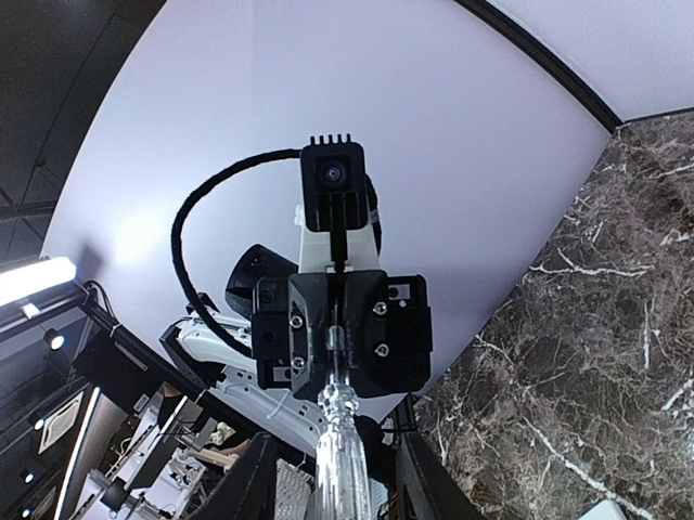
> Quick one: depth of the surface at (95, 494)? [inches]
94.8 inches
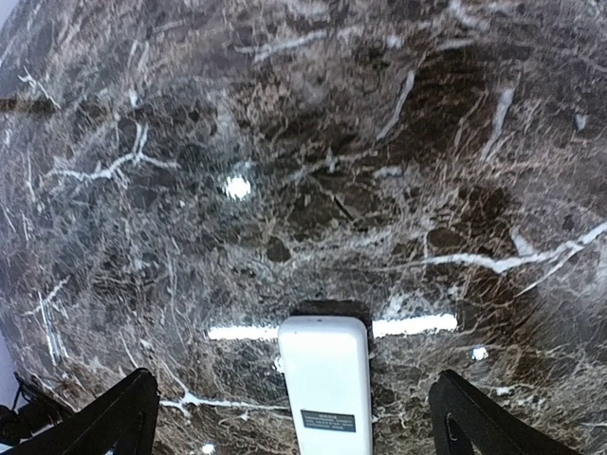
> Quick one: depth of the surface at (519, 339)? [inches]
5.9 inches
